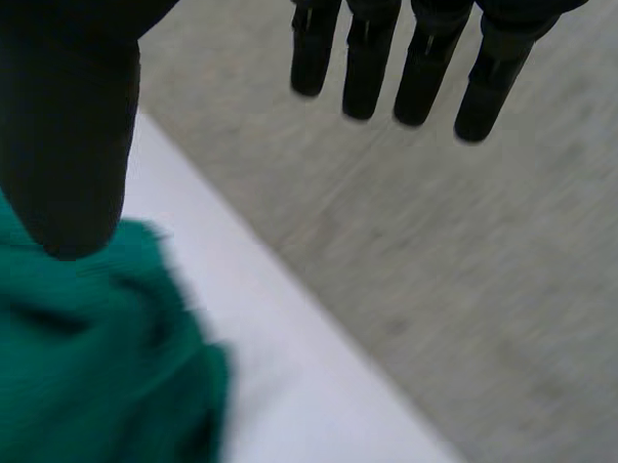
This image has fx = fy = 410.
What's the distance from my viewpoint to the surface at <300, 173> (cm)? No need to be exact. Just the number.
65

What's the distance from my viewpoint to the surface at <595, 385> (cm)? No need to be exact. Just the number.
50

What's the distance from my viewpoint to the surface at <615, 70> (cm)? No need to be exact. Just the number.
50

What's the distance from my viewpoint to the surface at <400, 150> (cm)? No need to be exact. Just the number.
59

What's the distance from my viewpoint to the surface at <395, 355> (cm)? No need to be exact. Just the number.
60

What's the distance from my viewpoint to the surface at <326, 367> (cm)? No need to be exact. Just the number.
48

